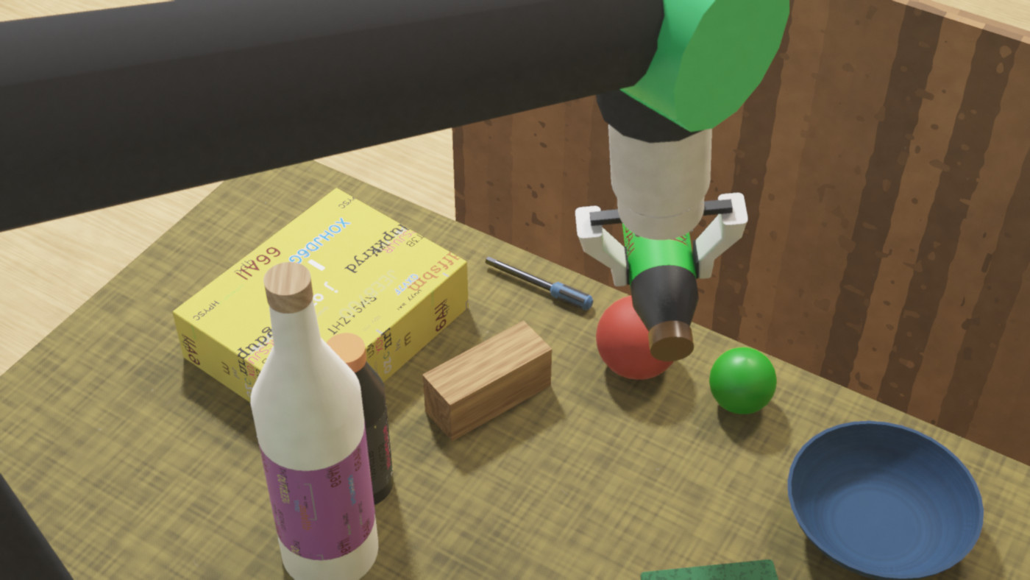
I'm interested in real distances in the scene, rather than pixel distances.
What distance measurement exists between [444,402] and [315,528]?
0.590 ft

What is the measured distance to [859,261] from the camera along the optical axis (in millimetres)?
1614

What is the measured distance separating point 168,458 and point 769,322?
0.833 metres

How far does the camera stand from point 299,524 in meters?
1.039

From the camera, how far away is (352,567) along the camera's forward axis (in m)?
1.088

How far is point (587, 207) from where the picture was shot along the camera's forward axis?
38.19 inches

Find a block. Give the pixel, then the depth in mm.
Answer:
[487,380], 1183 mm

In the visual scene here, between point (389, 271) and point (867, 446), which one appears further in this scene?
point (389, 271)

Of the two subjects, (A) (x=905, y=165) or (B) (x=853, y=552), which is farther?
(A) (x=905, y=165)

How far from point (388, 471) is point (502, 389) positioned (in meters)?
0.123

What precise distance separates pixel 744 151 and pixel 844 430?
51.9cm

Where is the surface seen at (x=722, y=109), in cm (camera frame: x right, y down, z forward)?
(11.8, -10.3, 81.3)

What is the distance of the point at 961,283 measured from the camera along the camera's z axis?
155.5cm

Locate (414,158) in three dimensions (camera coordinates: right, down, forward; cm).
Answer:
(-17.2, -22.5, 244.0)

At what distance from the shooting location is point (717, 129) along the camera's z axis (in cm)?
160.5

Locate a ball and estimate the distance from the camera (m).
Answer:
(742,380), 1.181 m

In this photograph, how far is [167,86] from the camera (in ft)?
1.778

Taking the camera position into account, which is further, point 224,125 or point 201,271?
point 201,271

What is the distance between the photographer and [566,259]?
188.7cm
